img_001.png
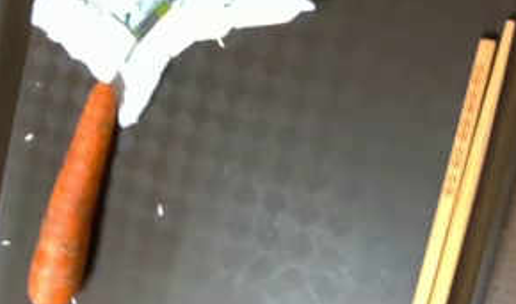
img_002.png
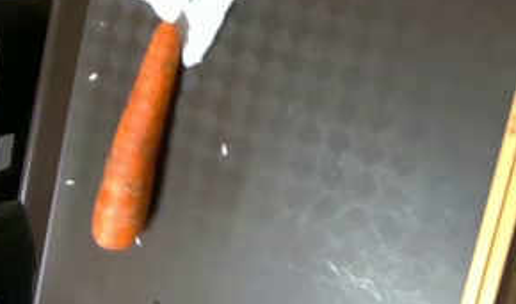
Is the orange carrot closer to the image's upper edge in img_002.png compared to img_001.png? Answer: yes
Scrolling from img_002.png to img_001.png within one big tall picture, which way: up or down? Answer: up
